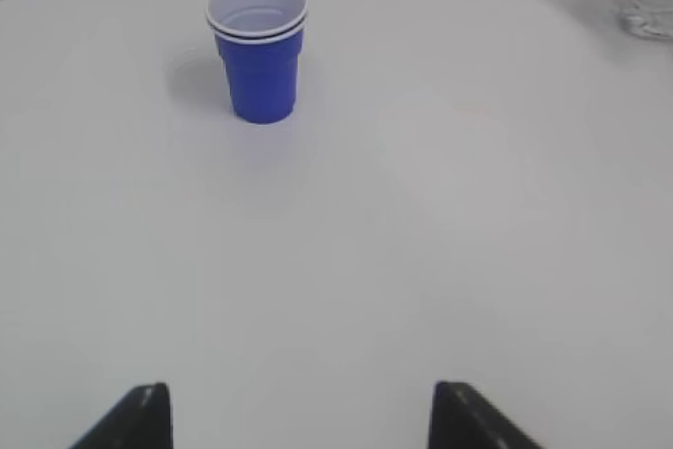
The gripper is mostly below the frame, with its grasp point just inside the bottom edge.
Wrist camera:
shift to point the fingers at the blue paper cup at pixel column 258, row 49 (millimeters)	left by 24, then up by 35
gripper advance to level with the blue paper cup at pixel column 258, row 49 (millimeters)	384
